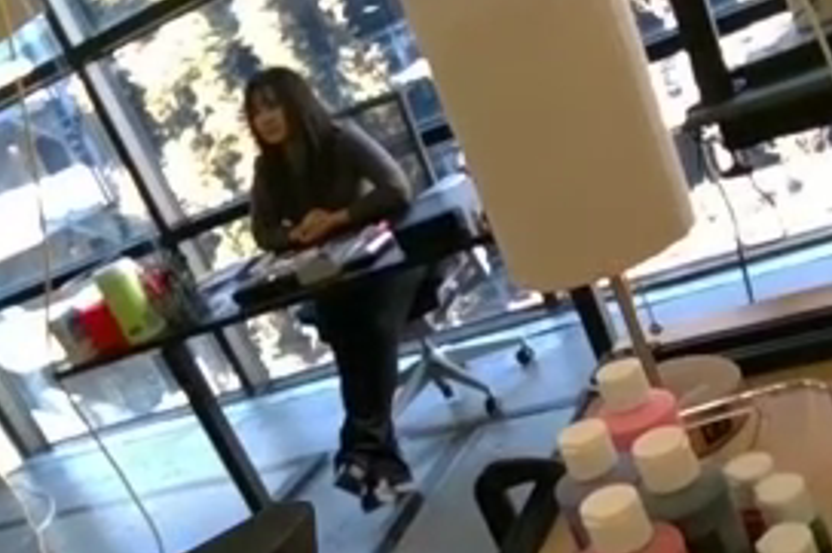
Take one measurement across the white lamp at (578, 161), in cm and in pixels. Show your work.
True size ≈ 14.7 cm
Edges: (480, 200), (665, 127)
Apparent size = √((665 - 480)² + (200 - 127)²) = 199 px
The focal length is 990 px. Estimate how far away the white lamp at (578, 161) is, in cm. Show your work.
Depth = focal length × true size / apparent size = 990 × 14.7 / 199 = 73.1 cm
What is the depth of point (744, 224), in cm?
334.3
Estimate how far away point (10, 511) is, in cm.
431.7
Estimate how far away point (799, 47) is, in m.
1.316
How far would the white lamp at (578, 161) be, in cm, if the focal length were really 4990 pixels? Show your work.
Depth = focal length × true size / apparent size = 4990 × 14.7 / 199 = 368.6 cm
